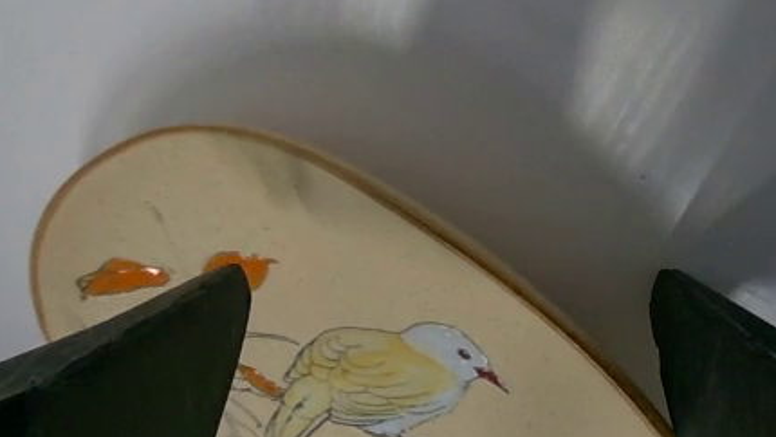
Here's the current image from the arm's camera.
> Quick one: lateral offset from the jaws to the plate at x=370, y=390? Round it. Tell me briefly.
2 centimetres to the left or so.
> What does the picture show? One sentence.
A wrist camera view of a cream item with a bird painted on it, lying on a pale surface between two dark gripper fingers.
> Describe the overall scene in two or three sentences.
A cream, plate-like item with a rounded brown rim rests on a pale, slightly shiny surface. It is decorated with a painted bird and some orange shapes, and only part of it is in frame. Two dark gripper fingers reach in from the left and right edges.
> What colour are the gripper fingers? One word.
Black
